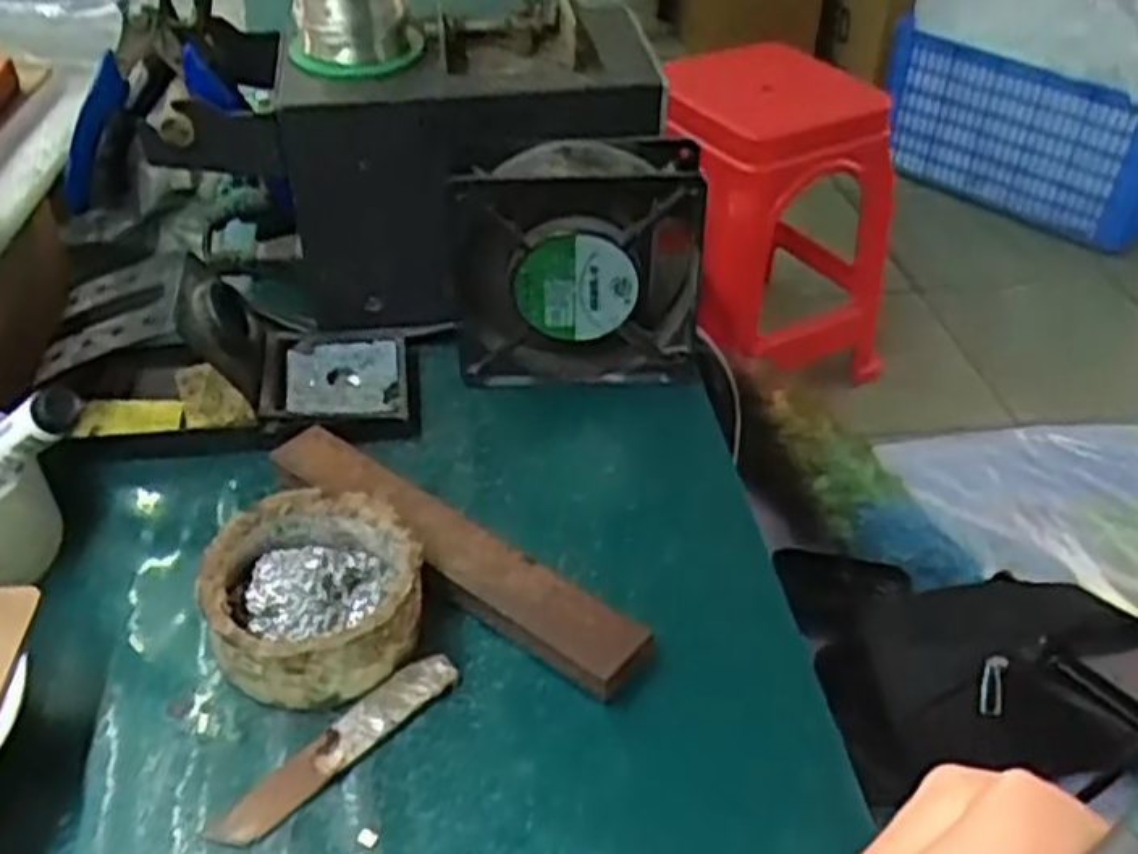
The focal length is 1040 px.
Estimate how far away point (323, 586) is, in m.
0.397
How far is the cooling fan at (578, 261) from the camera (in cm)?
51.3
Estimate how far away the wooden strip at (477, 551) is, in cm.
44.3
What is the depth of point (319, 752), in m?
0.376
